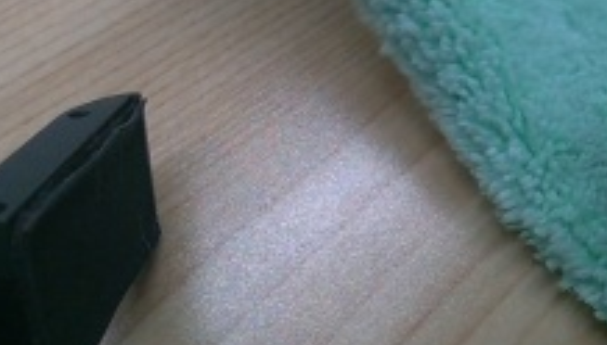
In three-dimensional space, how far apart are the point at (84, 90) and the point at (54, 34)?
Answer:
The 3D distance between the point at (84, 90) and the point at (54, 34) comes to 1.5 centimetres.
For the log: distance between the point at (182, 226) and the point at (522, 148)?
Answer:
The actual distance between the point at (182, 226) and the point at (522, 148) is close to 5.7 centimetres.
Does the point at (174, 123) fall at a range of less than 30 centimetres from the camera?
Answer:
yep
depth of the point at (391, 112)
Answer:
In this image, the depth of the point at (391, 112) is roughly 11.0 centimetres.
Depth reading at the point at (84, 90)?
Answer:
From the viewpoint of this photo, the point at (84, 90) is 11.5 centimetres away.
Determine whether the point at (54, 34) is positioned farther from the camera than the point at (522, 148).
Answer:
yep
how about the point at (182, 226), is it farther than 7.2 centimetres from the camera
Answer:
yep
